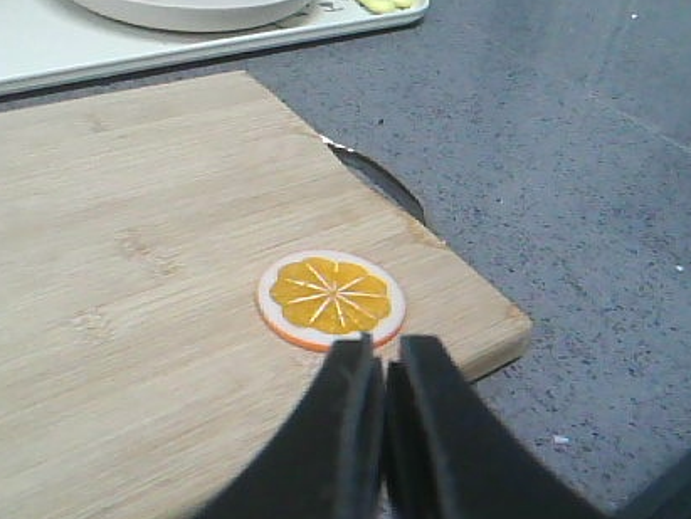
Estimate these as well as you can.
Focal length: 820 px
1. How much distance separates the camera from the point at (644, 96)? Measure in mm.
545
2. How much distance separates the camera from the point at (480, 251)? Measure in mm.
391
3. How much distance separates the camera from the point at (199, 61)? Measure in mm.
510
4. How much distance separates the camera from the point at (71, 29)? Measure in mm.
513
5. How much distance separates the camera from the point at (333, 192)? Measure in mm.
387
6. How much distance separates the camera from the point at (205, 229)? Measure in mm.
355
